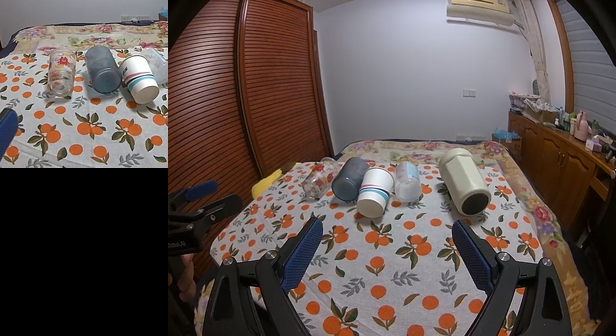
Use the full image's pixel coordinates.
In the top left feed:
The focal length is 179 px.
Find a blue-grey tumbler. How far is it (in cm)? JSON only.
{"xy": [103, 72], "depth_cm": 34.6}
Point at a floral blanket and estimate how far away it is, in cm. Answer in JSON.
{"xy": [101, 35], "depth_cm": 136.7}
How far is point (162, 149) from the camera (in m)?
0.24
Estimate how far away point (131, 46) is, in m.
1.22
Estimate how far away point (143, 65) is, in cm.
35.5
